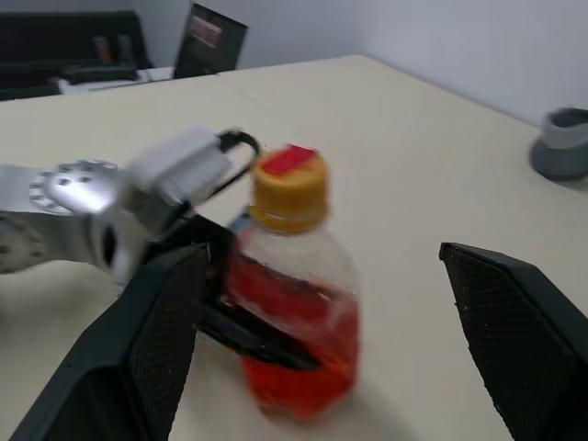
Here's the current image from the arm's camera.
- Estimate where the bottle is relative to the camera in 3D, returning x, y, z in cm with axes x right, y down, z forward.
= -0.4, 1.2, 14.8
